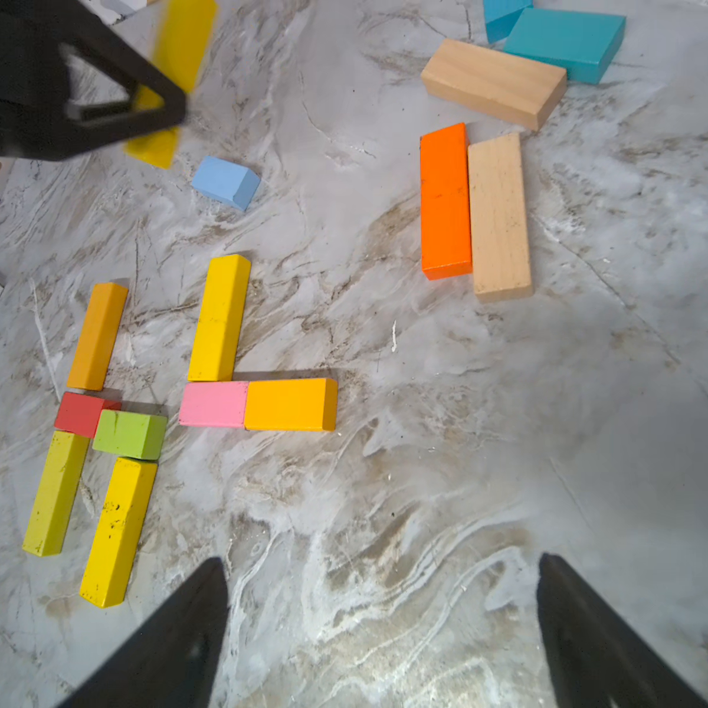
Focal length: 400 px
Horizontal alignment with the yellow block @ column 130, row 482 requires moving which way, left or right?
Left
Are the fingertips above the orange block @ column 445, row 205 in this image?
No
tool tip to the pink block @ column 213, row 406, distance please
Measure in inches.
8.2 inches
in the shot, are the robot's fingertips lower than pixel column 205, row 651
No
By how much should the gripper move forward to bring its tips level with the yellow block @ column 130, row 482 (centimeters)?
15.1 centimeters
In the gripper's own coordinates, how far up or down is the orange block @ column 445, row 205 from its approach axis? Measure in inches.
Up 2.2 inches
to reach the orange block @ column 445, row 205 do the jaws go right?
Yes
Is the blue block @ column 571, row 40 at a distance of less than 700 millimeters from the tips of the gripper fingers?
Yes
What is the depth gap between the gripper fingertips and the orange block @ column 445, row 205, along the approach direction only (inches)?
7.2 inches
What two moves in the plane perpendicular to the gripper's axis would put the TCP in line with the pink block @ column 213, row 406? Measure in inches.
Left 4.6 inches, down 2.5 inches
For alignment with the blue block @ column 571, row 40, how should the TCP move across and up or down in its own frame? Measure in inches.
Right 4.1 inches, up 5.3 inches
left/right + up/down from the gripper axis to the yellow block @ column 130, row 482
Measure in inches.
Left 7.2 inches, down 4.6 inches
